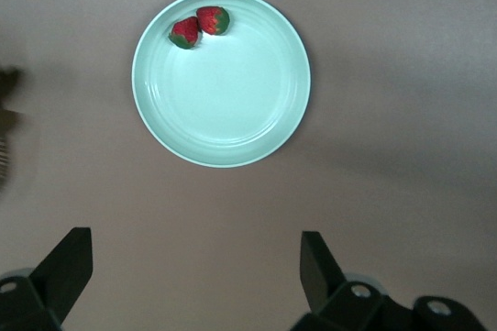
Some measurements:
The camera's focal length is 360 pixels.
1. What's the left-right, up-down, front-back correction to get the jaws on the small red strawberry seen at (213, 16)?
right: 0.1 inches, up: 5.8 inches, forward: 8.7 inches
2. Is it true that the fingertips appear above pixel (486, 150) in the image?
no
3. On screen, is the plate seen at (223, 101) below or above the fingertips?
above
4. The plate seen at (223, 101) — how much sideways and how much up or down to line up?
right: 0.6 inches, up: 2.3 inches
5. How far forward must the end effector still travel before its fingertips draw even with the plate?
roughly 10.2 inches
